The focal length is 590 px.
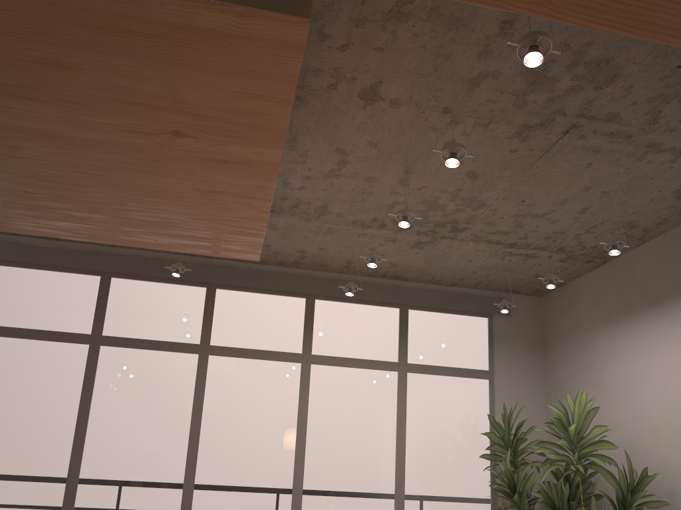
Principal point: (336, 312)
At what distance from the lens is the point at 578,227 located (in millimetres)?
4836

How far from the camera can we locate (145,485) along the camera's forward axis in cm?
538

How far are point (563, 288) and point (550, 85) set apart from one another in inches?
138

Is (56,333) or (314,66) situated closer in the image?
(314,66)

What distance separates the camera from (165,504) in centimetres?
537

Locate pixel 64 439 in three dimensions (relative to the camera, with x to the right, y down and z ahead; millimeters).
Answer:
(-2477, 1167, 5343)

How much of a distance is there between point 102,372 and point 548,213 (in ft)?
13.8

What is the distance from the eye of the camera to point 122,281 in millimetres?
5802

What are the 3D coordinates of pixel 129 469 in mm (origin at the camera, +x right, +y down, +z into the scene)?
(-1901, 1446, 5390)

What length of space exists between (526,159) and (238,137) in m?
2.25

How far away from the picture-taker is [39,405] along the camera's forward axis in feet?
17.6

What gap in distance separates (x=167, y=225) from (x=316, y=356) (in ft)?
9.76

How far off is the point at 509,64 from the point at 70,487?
16.0 feet

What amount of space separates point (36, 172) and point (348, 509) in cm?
418

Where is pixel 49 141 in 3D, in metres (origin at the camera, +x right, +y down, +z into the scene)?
(-1.20, -0.72, 2.46)

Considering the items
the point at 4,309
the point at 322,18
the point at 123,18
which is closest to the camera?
the point at 123,18

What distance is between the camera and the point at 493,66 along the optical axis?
301 centimetres

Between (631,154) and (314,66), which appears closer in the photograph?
(314,66)

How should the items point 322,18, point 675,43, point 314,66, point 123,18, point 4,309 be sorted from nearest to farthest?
point 123,18 < point 675,43 < point 322,18 < point 314,66 < point 4,309

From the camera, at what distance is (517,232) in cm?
500

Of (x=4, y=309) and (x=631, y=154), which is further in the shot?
(x=4, y=309)

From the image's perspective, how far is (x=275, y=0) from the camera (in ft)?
5.62

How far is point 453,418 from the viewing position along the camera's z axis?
612cm
